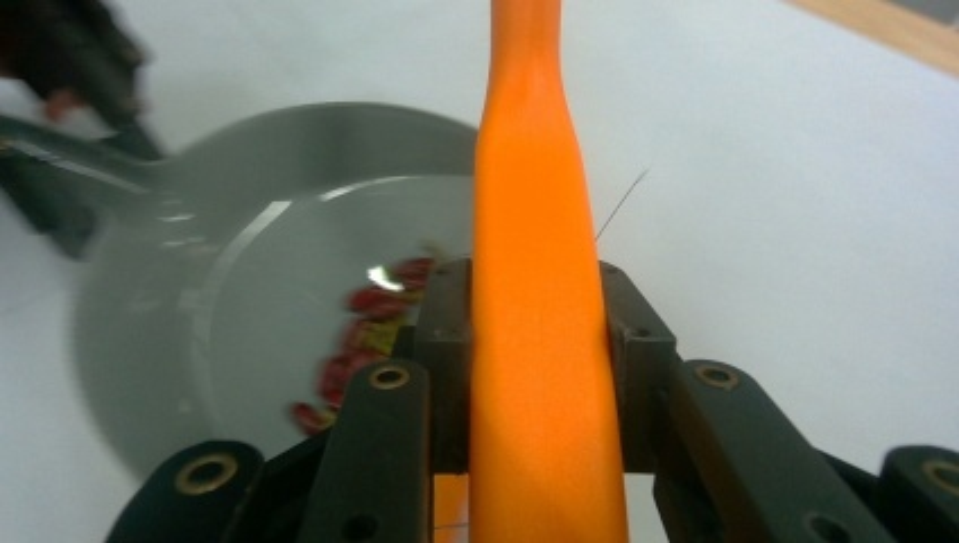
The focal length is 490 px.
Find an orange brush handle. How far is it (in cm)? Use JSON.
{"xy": [543, 433], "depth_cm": 7.3}
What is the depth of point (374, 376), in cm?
7.2
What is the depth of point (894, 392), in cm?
18.0
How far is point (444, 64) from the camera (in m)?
0.292
